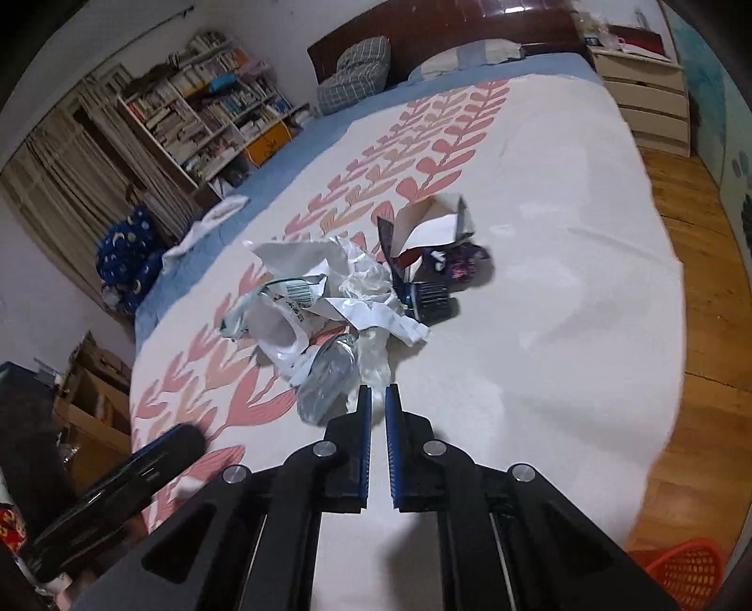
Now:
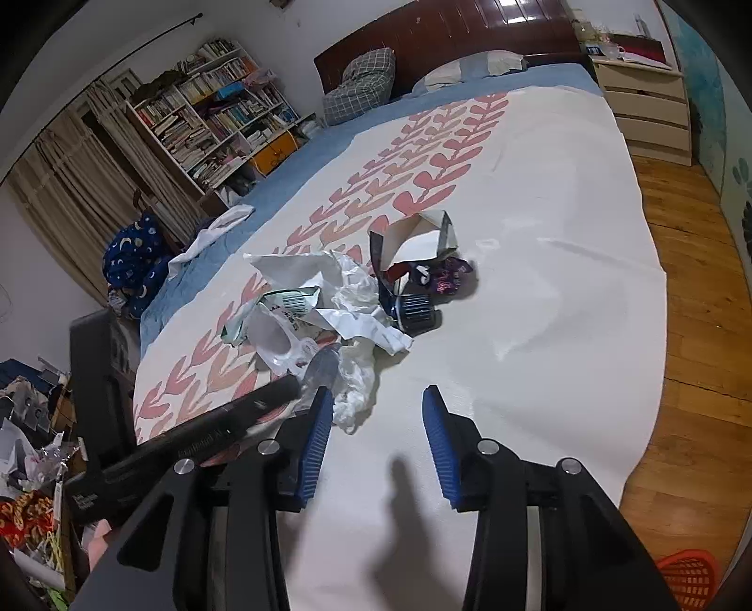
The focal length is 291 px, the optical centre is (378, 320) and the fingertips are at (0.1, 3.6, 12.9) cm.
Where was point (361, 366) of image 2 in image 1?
[377, 359]
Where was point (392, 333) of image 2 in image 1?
[408, 323]
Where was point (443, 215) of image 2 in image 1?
[459, 198]
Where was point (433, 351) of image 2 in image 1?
[452, 342]
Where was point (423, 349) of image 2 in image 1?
[441, 340]
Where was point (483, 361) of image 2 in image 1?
[507, 352]
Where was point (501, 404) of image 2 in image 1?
[529, 398]
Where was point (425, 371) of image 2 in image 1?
[445, 363]
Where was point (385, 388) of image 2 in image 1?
[403, 382]
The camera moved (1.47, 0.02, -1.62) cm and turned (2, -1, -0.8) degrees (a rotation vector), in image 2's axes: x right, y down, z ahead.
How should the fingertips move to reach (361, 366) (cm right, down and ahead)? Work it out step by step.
Same point in image 1: (377, 359)
Lens distortion: small
Corrected for the turn = (377, 359) rotated by (-2, 1, 0.8) degrees = (381, 369)
Parallax in x = 381 - 361 = 20 px
Pixels from centre = 381 - 378 = 3 px
Depth = (focal length · move right - pixels from centre · move ahead) / parallax = (291 · 1.47 - 3 · (-1.62)) / 20 = (427.77 - (-4.86)) / 20 = 432.63 / 20 = 21.6 cm
Right of the camera = (x - centre x) · depth / focal length = (361 - 378) · 21.6 / 291 = -1.3 cm
Down from the camera = (y - centre y) · depth / focal length = (366 - 320) · 21.6 / 291 = 3.4 cm
From the fingertips = (right, down, depth) - fingertips = (-1.3, 3.4, 21.6) - (0.1, 3.6, 12.9) = (-1.4, -0.2, 8.7) cm
Between the fingers? no
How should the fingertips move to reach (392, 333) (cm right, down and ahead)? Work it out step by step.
Same point in image 1: (408, 323)
Lens distortion: small
Corrected for the turn = (408, 323) rotated by (-2, 1, 0.8) degrees = (413, 334)
Parallax in x = 413 - 392 = 21 px
Pixels from centre = 413 - 378 = 35 px
Depth = (focal length · move right - pixels from centre · move ahead) / parallax = (291 · 1.47 - 35 · (-1.62)) / 21 = (427.77 - (-56.7)) / 21 = 484.47 / 21 = 23.1 cm
Right of the camera = (x - centre x) · depth / focal length = (392 - 378) · 23.1 / 291 = 1.1 cm
Down from the camera = (y - centre y) · depth / focal length = (333 - 320) · 23.1 / 291 = 1.0 cm
From the fingertips = (right, down, depth) - fingertips = (1.1, 1.0, 23.1) - (0.1, 3.6, 12.9) = (1.0, -2.6, 10.2) cm
Between the fingers? no
